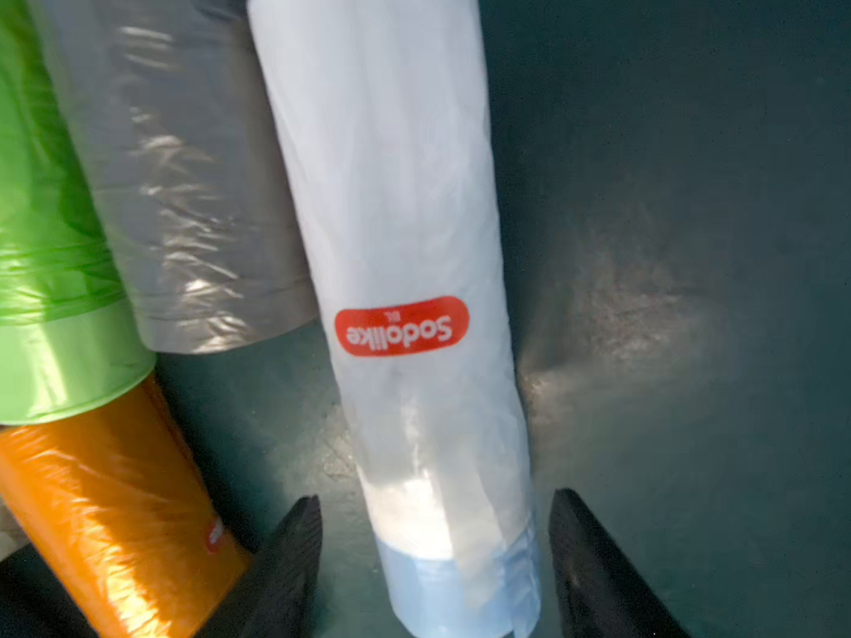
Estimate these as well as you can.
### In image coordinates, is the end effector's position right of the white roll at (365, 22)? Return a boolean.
true

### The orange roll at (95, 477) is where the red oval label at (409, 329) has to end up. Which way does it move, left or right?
left

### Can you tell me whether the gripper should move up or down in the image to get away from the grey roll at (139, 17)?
down

